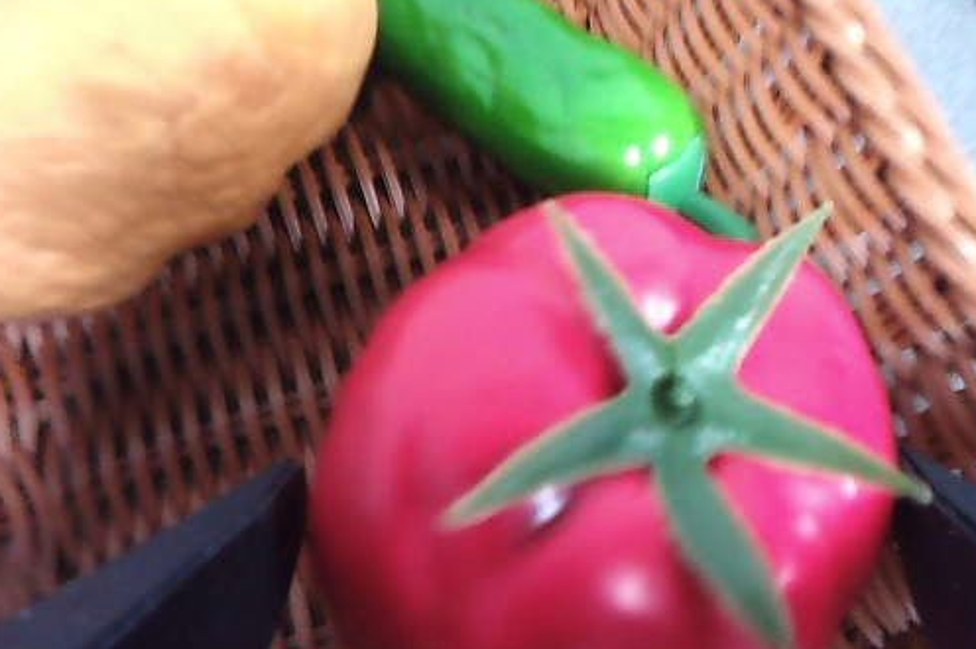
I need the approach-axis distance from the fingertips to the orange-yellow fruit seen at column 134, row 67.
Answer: 3.6 cm
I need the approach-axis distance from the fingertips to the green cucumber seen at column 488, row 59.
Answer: 7.3 cm
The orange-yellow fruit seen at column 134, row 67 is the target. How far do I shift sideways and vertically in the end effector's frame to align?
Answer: left by 7.3 cm, up by 5.1 cm
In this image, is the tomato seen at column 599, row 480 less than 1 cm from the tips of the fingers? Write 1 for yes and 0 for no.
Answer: 0
